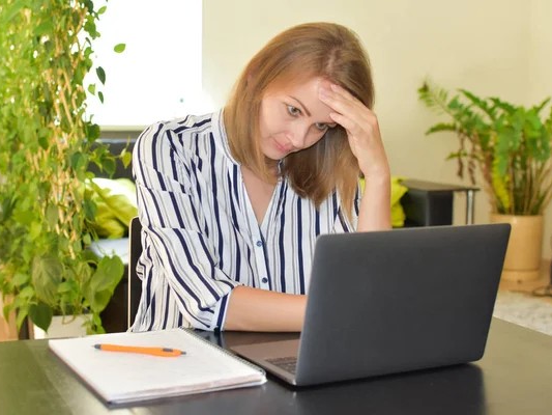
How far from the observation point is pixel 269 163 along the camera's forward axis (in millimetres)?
1853

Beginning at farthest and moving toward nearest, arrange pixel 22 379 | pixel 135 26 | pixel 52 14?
pixel 135 26 > pixel 52 14 > pixel 22 379

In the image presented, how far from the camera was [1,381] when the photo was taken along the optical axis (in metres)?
1.10

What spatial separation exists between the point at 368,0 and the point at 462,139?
3.64 ft

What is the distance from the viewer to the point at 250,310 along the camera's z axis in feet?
4.65

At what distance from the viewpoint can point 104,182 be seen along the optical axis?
4.27m

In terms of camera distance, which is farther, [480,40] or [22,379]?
[480,40]

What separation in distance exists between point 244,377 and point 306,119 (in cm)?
68

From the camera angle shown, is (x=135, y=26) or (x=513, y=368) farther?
(x=135, y=26)

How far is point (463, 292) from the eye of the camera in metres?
1.22

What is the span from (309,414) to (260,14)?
466 cm

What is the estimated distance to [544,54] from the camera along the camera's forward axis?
6.06 m

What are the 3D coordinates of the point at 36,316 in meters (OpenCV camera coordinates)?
(-0.75, 0.34, 2.67)

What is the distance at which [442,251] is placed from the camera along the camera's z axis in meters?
1.17

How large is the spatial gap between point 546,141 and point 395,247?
14.5ft

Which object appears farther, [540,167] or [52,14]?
[540,167]

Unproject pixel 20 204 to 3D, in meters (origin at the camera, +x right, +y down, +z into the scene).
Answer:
(-0.90, -0.01, 3.00)

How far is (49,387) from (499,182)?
4.73m

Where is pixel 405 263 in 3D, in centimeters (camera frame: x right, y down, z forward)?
(17, 7, 114)

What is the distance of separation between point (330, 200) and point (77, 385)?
915mm

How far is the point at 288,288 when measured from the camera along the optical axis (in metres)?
1.79

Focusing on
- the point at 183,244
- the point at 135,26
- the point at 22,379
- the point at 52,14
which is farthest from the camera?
the point at 135,26

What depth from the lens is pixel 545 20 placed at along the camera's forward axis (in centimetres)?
605
